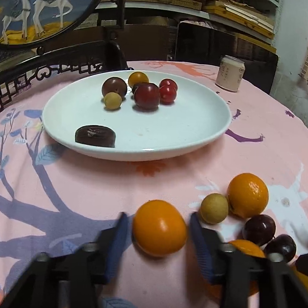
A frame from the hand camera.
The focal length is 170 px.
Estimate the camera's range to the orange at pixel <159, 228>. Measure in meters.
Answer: 0.100 m
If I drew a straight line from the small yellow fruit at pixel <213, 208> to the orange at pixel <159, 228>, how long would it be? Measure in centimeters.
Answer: 4.8 cm
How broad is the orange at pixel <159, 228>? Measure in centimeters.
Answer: 3.5 cm
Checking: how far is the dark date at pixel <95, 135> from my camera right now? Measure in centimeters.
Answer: 14.0 cm
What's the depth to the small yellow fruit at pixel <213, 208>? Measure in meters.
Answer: 0.123 m
